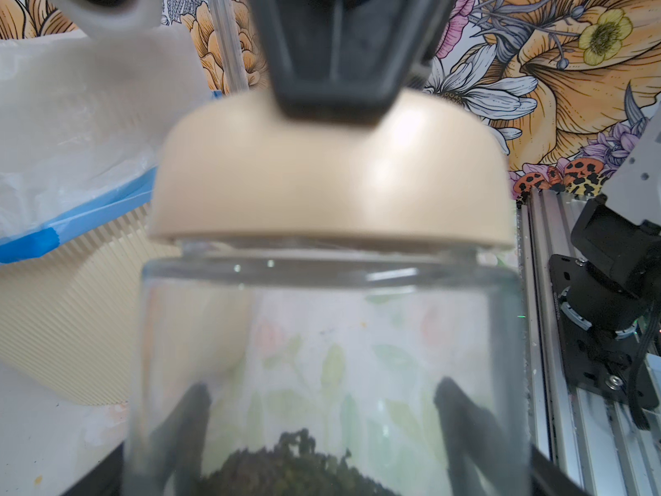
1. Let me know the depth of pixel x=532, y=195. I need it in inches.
22.0 inches
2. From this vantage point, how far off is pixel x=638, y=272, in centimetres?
25.1 centimetres
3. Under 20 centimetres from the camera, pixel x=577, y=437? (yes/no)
no
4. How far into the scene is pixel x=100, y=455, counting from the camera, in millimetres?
268 millimetres
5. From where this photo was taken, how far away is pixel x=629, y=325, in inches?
12.1 inches
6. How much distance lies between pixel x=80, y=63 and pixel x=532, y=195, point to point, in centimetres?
67.8 centimetres
